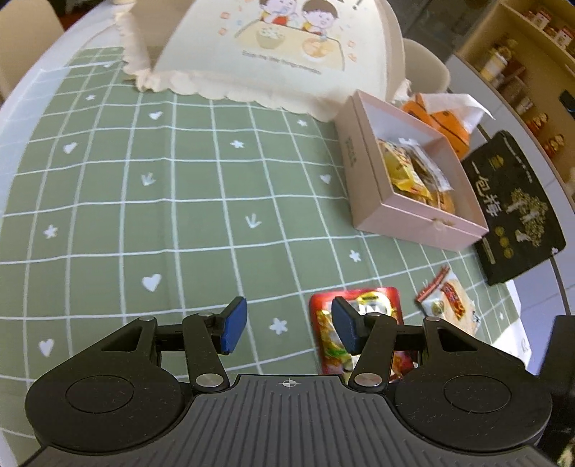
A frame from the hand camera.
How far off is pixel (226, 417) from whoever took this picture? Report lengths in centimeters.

4.7 cm

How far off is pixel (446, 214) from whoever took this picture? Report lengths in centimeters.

26.3 cm

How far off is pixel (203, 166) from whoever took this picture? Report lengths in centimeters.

25.4 cm

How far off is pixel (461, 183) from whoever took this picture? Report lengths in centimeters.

34.9 cm

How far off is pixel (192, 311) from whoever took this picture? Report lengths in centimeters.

18.7 cm

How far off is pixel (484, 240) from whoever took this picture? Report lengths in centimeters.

36.1 cm

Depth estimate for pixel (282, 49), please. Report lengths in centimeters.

31.2 cm

